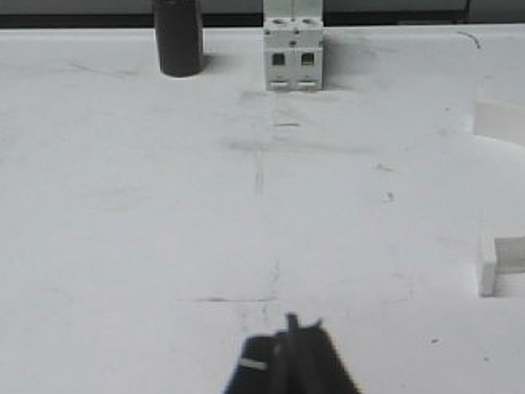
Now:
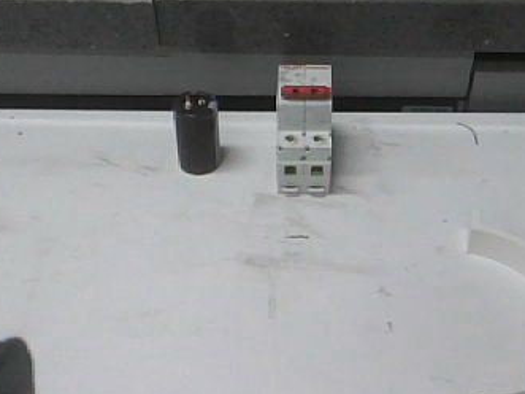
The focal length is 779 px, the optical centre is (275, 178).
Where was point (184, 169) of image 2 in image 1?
[165, 72]
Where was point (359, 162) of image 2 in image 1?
[353, 64]
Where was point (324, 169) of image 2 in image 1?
[315, 57]
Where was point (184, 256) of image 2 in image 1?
[163, 143]
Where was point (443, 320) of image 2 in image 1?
[449, 190]
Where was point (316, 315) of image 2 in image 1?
[308, 189]
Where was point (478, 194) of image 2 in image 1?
[482, 87]
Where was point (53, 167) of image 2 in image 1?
[24, 73]
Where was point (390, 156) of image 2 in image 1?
[387, 59]
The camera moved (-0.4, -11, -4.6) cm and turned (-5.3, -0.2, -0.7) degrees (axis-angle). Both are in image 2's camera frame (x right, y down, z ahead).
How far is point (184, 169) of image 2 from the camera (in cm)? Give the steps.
Match in image 1: (165, 72)
Lens distortion: small
Without the rotation = (165, 72) rotated by (5.3, 0.2, 0.7) degrees = (168, -4)
Shift in y = -4 − 169 = -173 px
Pixels from centre = -4 − 178 = -182 px
Depth = (focal length × move down − pixels from centre × move ahead) / shift = (779 × (-11) − (-182) × (-4.6)) / (-173) = (-8569 − 837.2) / (-173) = -9406.2 / (-173) = 54.4 cm
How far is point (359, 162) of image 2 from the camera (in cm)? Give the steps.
Match in image 1: (353, 64)
Lens distortion: small
Without the rotation = (353, 64) rotated by (5.3, 0.2, 0.7) degrees = (359, -10)
Shift in y = -10 − 162 = -172 px
Pixels from centre = -10 − 178 = -188 px
Depth = (focal length × move down − pixels from centre × move ahead) / shift = (779 × (-11) − (-188) × (-4.6)) / (-172) = (-8569 − 864.8) / (-172) = -9433.8 / (-172) = 54.8 cm
